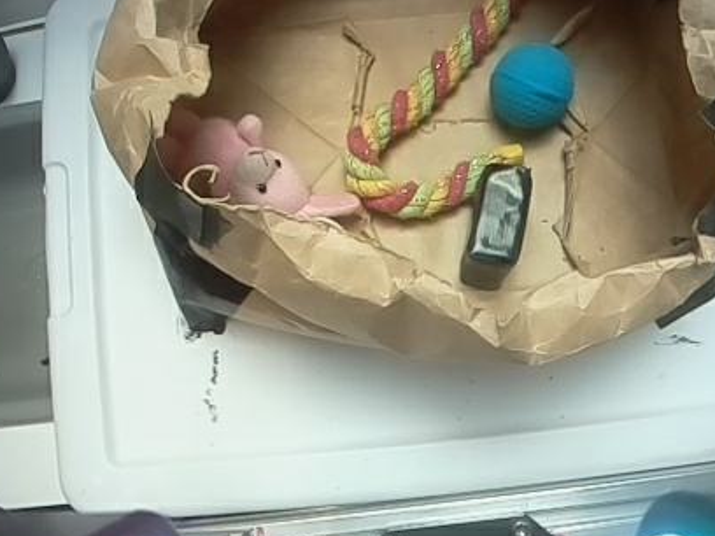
Input: More than 2 inches wide: is that true of the black box located at column 496, row 225?
Output: No
Input: What distance is there between the white lid located at column 444, row 412 and the black box located at column 496, row 225?
Output: 3.7 inches
Input: How far back from the lens is the black box located at column 496, row 225?
Output: 10.4 inches
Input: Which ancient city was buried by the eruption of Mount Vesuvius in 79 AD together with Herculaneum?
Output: The city was Pompeii.
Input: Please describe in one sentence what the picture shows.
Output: The picture shows a brown paper bag resting on a white plastic surface and holding a pink plush toy, a multicoloured twisted rope, a blue ball and a shiny black block-shaped object.
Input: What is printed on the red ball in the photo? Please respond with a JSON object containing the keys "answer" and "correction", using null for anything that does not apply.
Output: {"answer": null, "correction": "The ball is blue rather than red, and no print is visible on it."}
Input: Give the true size of the black box located at column 496, row 225 along its longest axis.
Output: 2.3 inches
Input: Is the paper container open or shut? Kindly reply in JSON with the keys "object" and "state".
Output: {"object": "paper container", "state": "open"}
